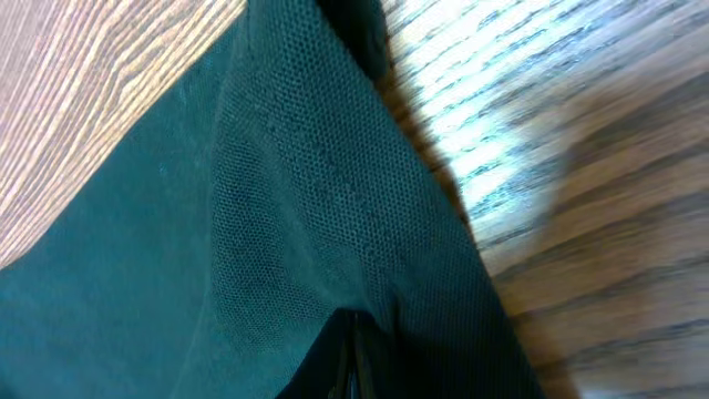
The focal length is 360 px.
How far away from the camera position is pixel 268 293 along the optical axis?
109 millimetres

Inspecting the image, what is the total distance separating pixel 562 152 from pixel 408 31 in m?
0.041

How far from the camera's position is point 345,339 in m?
0.075

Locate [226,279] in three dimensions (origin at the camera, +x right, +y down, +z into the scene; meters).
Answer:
(-0.039, 0.026, 0.112)

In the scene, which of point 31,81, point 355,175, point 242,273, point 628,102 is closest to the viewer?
point 628,102

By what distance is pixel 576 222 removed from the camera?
0.070 metres

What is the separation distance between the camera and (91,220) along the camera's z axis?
156 mm

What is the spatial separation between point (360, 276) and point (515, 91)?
0.176ft

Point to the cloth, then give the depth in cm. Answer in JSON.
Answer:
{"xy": [289, 223], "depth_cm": 10.0}

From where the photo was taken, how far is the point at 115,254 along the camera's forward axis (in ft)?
0.503

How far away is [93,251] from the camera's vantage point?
16.1 centimetres

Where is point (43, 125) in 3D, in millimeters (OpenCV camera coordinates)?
(-144, -34, 166)

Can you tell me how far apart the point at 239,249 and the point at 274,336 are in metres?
0.029

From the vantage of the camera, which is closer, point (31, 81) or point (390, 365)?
point (390, 365)

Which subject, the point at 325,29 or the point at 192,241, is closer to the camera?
the point at 325,29

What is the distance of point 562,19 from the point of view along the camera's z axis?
6.6cm

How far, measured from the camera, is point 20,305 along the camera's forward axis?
20.9 centimetres

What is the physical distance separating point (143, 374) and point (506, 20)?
0.196 meters
